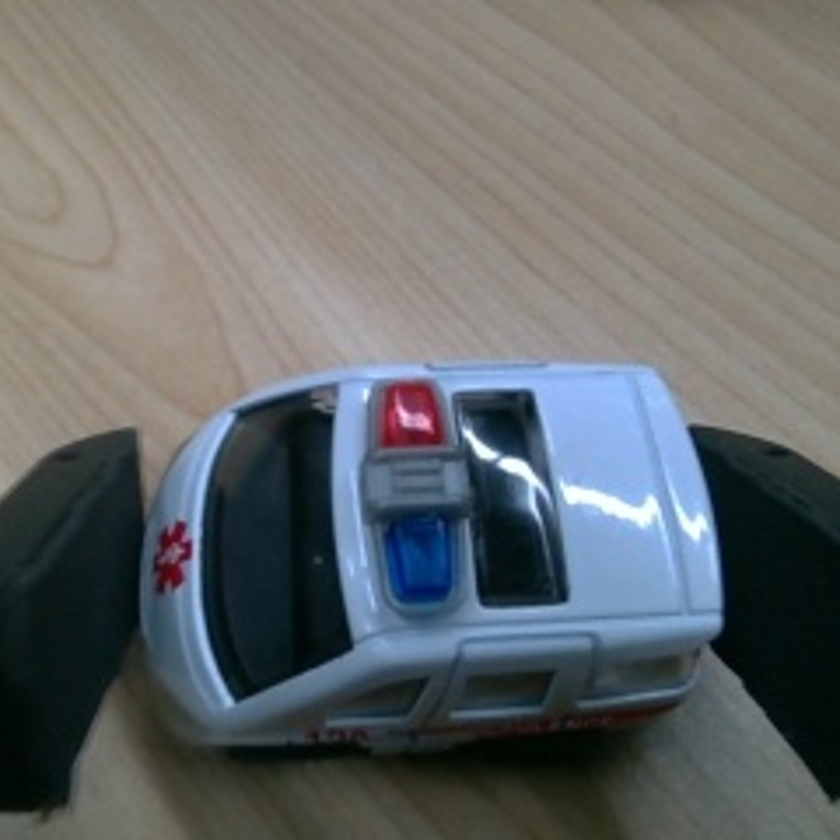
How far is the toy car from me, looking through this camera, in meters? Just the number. 0.070
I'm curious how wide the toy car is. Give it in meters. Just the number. 0.039
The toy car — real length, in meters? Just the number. 0.058
